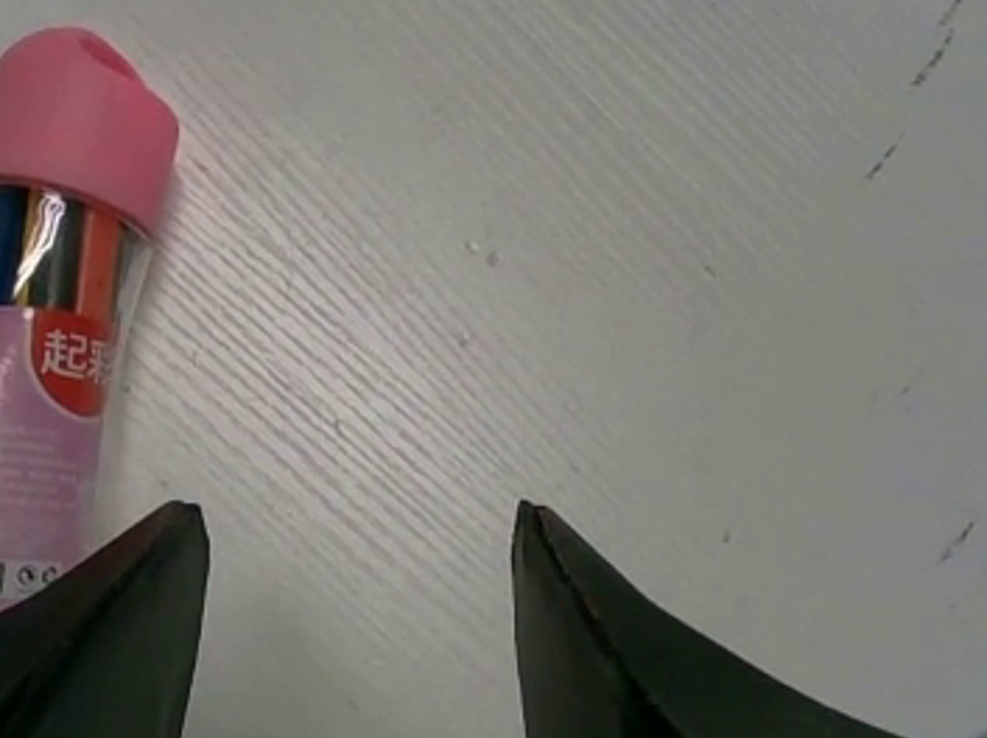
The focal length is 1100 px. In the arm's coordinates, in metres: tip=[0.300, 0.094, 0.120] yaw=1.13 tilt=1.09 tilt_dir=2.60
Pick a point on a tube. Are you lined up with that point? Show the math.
Tube: at (12, 367)
Spot straight below the gripper: (291, 570)
Offset right in the picture ≈ -0.058 m
Offset up in the picture ≈ 0.036 m
Picture right, in the arm's axes = (cos(yaw), sin(yaw)) = (cos(1.13), sin(1.13)) = (0.427, 0.904)
Picture up, in the arm's axes = (-sin(yaw), cos(yaw)) = (-0.904, 0.427)
Move = offset right × picture right + offset up × picture up = -0.058 × (0.427, 0.904) + 0.036 × (-0.904, 0.427) = (-0.057, -0.037) m
Goal = tip + move = (0.300, 0.094) + (-0.057, -0.037) = (0.243, 0.057) m
Length of the move = √((-0.057)² + (-0.037)²) = 0.068 m
Lined up (within 0.02 m)? 0.068 ≥ 0.02, so no
